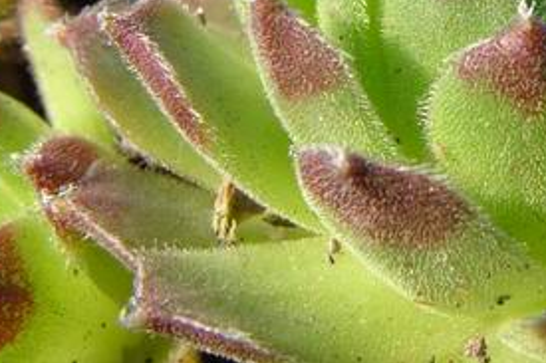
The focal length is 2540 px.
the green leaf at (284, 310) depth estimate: 130 mm
